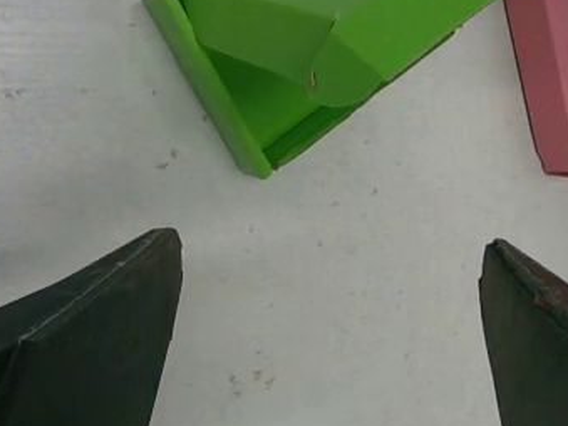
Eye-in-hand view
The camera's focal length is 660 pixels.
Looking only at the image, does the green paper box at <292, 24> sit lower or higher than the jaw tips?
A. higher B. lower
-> A.
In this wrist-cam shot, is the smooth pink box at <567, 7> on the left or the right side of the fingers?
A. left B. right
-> B.
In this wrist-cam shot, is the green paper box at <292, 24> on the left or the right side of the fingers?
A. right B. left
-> B.
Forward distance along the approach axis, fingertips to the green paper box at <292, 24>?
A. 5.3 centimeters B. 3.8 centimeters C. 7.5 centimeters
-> C.
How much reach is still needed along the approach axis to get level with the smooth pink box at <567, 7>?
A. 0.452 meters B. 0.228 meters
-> B.
